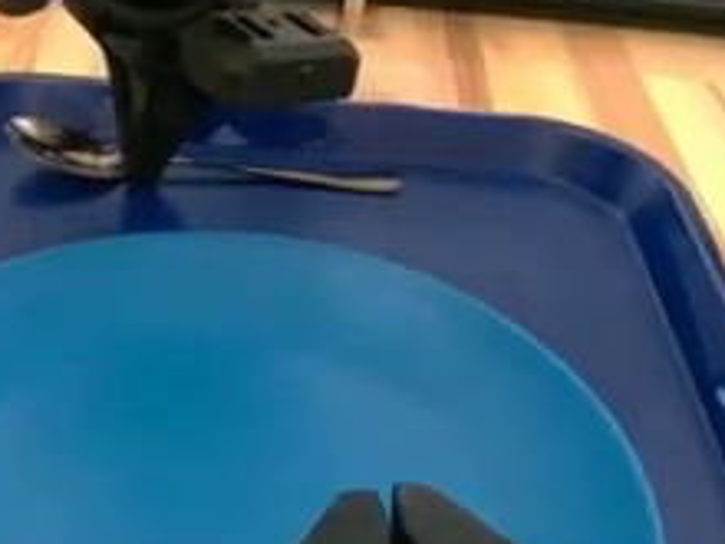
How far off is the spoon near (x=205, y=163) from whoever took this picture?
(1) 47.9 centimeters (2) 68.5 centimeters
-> (1) 47.9 centimeters
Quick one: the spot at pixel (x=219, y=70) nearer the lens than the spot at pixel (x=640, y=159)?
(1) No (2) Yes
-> (2) Yes
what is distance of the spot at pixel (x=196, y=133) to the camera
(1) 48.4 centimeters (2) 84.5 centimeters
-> (1) 48.4 centimeters
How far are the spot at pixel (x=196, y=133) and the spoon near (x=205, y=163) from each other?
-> 1.6 centimeters.
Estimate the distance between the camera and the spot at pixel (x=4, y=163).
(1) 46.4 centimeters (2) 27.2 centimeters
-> (1) 46.4 centimeters
